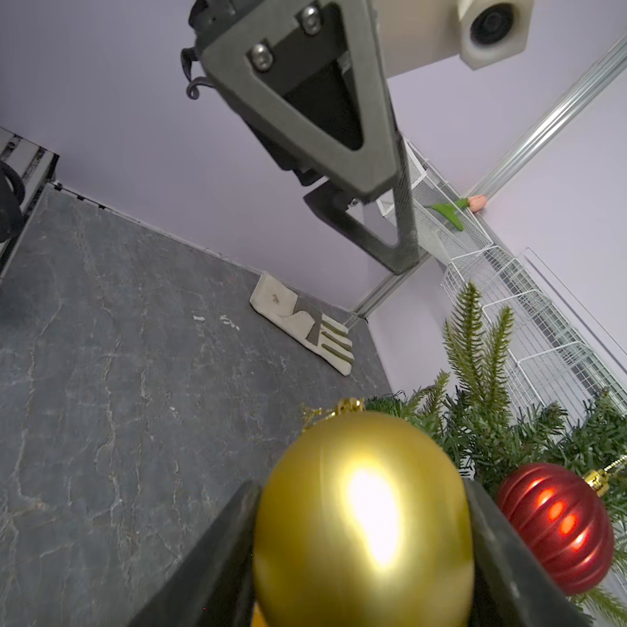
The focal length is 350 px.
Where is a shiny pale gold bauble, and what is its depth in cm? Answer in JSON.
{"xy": [364, 552], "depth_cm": 6.6}
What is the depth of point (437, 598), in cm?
6.6
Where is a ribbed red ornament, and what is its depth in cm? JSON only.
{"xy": [552, 508], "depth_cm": 18.0}
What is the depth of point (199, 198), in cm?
66.7
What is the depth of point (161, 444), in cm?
41.4
